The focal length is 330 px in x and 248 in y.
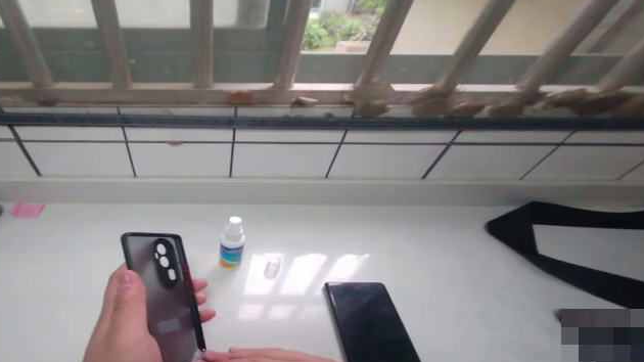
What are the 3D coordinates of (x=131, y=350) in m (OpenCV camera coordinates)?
(-0.110, 0.135, 0.155)

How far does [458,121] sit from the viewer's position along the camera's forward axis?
21.00 inches

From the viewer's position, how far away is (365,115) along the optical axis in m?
0.488

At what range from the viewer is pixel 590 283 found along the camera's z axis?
20.51 inches

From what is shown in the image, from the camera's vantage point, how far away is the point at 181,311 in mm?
243

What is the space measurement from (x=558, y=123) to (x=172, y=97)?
19.73 inches

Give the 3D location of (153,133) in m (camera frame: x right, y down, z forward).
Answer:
(-0.222, -0.091, 0.422)

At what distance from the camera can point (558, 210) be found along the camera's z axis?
2.154 ft

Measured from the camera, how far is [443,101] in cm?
50.6

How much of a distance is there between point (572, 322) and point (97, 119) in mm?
638

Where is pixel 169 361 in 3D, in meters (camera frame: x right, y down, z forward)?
(-0.107, 0.181, 0.199)

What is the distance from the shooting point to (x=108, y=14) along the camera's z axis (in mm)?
341

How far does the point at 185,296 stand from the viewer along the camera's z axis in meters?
0.258

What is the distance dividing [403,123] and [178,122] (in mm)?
293

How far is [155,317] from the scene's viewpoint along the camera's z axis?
0.210 meters

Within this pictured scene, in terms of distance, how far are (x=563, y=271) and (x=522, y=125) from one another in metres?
0.260
